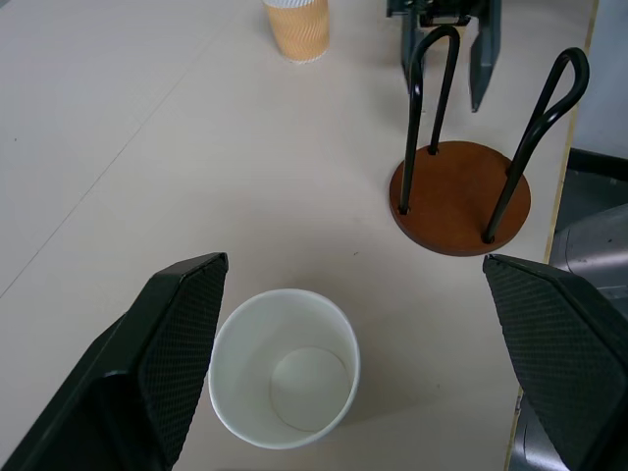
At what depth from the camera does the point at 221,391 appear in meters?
0.18

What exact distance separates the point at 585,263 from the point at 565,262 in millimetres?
25

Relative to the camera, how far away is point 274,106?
0.39 m

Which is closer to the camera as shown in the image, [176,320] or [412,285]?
[176,320]

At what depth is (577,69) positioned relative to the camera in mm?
191

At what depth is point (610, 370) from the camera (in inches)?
2.40

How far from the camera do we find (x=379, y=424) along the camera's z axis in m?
0.24

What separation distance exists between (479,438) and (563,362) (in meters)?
0.20

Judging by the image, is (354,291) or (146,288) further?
(354,291)

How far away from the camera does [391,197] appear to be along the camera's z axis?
0.31 metres

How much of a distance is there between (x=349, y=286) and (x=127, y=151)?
274 millimetres

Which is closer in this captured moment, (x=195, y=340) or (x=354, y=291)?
(x=195, y=340)

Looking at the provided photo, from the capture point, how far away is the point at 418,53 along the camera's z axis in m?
0.21

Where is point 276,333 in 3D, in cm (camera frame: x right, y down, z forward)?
(-2.2, 5.6, 22.6)

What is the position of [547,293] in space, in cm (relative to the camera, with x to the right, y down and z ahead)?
(4.6, 1.1, 7.7)

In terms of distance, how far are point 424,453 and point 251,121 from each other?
32.0 centimetres

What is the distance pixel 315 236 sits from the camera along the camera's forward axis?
31.6 cm

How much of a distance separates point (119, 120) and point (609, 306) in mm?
466

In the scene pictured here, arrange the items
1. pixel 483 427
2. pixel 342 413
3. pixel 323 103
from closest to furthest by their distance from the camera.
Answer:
pixel 342 413, pixel 483 427, pixel 323 103

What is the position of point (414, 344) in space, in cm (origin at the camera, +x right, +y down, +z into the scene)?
(6.8, 7.3, 26.3)

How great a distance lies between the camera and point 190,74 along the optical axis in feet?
1.45

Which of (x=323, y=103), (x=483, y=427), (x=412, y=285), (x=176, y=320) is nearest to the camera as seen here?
(x=176, y=320)

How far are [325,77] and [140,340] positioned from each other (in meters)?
0.39
